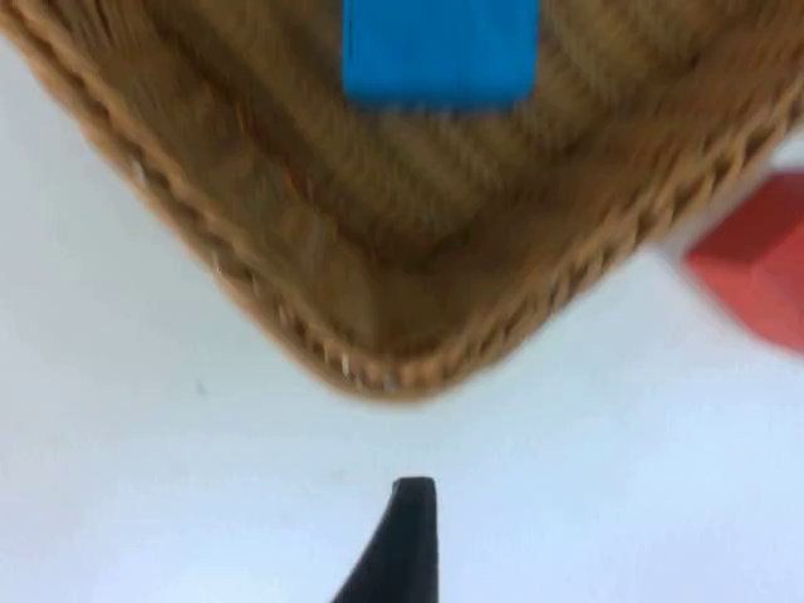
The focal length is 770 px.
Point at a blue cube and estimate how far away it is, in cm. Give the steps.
Location: (440, 52)
Edge pixels: (342, 55), (537, 55)
Apparent size = 537 - 342 = 195 px
True size: about 4.9 cm
Distance from the camera = focal length * true size / apparent size = 770 * 4.9 / 195 = 19.3 cm
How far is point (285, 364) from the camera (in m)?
0.272
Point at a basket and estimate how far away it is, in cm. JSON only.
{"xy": [377, 327], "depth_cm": 22.3}
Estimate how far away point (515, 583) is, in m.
0.287
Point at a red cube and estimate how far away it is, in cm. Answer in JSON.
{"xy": [755, 270], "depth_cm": 23.0}
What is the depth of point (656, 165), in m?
0.212
